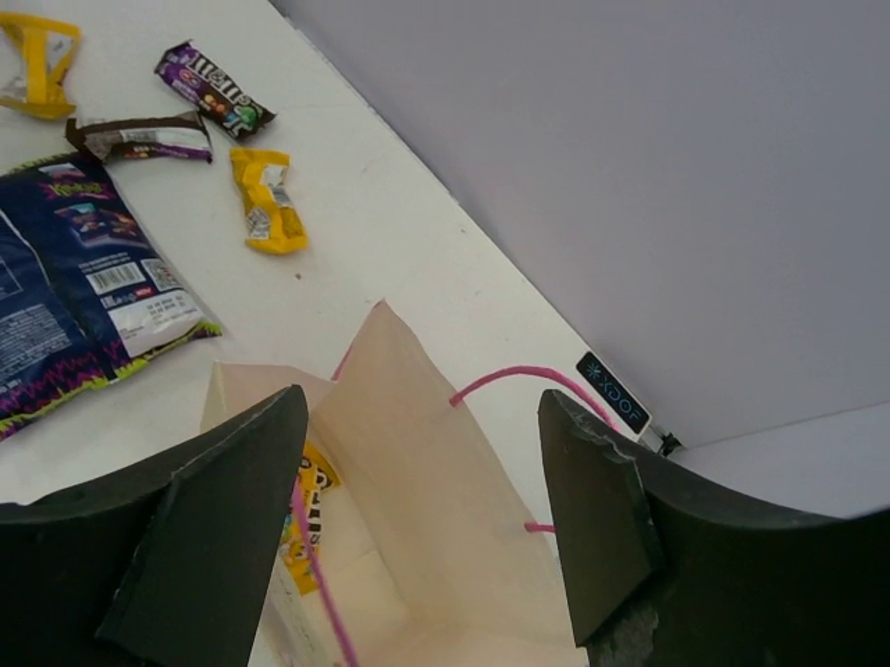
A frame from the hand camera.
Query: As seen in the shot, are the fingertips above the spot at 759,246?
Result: No.
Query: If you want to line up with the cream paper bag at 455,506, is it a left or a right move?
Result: Hmm, right.
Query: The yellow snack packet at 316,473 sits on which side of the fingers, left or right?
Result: Pretty sure it's left.
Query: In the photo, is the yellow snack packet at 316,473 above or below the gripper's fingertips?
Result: In the photo, the yellow snack packet at 316,473 is below the gripper's fingertips.
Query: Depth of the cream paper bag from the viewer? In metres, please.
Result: It's 0.331 m away.
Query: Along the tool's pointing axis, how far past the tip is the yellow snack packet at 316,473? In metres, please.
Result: Still 0.125 m.
